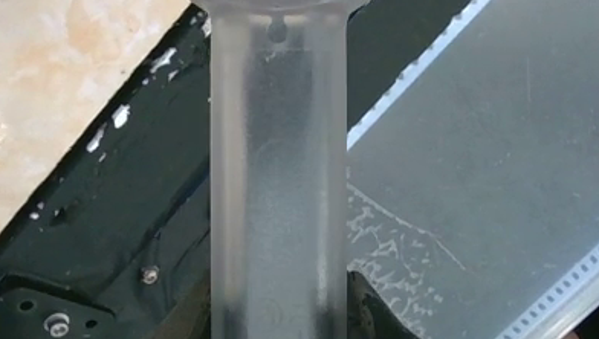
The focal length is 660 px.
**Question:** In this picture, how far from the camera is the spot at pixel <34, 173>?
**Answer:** around 29.4 cm

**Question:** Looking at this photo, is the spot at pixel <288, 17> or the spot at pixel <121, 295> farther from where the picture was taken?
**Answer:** the spot at pixel <121, 295>

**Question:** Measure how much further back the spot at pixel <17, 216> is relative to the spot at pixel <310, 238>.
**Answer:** around 18.9 cm

